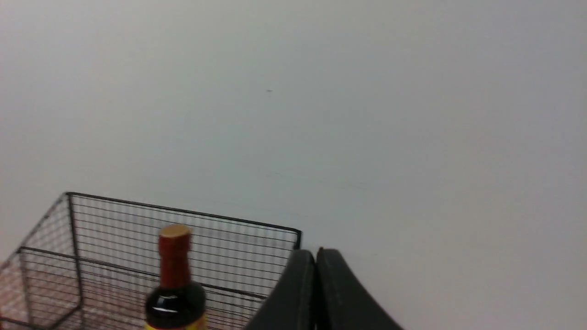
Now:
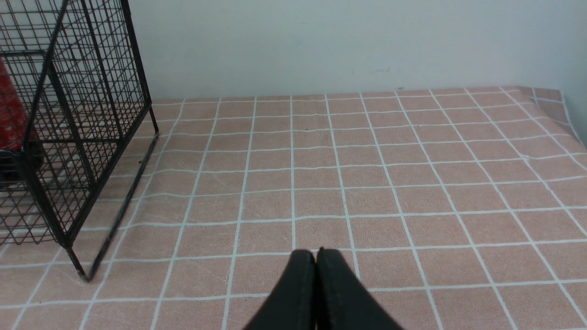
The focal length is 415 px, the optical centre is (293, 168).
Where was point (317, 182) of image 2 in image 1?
out of view
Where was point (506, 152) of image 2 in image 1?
out of view
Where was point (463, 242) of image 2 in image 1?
out of view
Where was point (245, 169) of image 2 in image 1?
out of view
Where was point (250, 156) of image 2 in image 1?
out of view
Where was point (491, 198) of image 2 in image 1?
out of view
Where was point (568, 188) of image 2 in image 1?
out of view
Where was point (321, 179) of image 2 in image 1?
out of view
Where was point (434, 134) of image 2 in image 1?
out of view
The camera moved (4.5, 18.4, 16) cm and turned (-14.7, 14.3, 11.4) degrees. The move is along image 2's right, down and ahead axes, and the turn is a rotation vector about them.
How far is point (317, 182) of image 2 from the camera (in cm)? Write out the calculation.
In image 1: out of view, so can't triangulate
Depth by eye ≈ 49.8 cm
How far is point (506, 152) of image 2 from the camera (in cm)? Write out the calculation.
In image 1: out of view, so can't triangulate
Depth by eye ≈ 54.7 cm
